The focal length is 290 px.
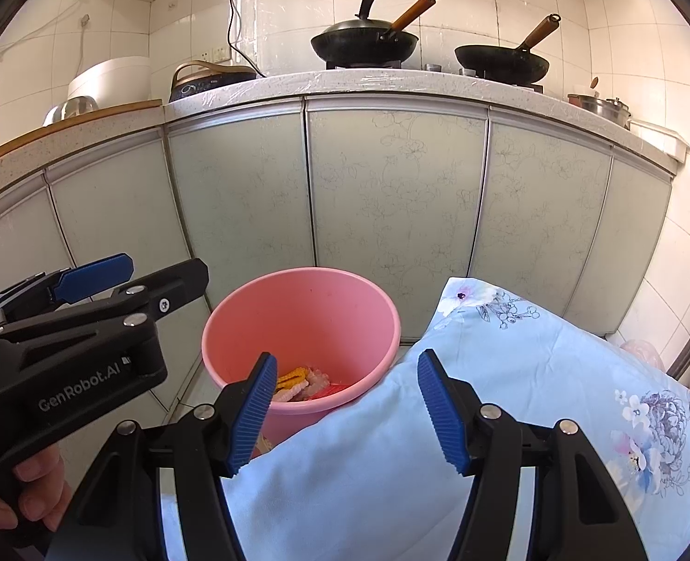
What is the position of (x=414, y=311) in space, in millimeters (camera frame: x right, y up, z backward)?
(195, -85, -783)

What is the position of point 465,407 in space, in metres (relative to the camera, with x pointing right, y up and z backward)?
(0.038, -0.040, -0.078)

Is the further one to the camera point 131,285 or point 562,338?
point 562,338

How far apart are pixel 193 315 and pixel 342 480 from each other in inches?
29.83

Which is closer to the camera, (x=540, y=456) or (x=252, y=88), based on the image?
(x=540, y=456)

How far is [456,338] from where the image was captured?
0.937ft

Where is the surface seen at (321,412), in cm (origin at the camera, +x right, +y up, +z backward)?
(-2.1, -11.4, -22.9)

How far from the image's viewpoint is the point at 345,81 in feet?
1.531

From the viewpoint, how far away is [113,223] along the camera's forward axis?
0.446 metres

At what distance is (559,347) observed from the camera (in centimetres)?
25.5

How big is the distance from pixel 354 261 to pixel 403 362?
1.540 ft

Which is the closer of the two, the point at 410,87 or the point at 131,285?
the point at 131,285

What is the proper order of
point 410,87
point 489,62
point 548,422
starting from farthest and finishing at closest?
point 489,62, point 410,87, point 548,422

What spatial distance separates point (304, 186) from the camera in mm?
617

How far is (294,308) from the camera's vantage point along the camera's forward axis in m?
0.415

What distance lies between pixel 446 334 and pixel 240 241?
0.595 m

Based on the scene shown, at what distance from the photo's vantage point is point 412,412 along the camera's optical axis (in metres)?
0.221

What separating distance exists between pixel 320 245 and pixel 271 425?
50.0cm

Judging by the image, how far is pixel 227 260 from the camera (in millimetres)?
755

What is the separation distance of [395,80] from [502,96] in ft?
0.744

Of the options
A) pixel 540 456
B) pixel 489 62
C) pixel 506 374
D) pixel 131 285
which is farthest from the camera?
pixel 489 62

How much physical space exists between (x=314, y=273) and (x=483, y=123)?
1.553ft

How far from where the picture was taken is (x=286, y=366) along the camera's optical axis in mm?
447
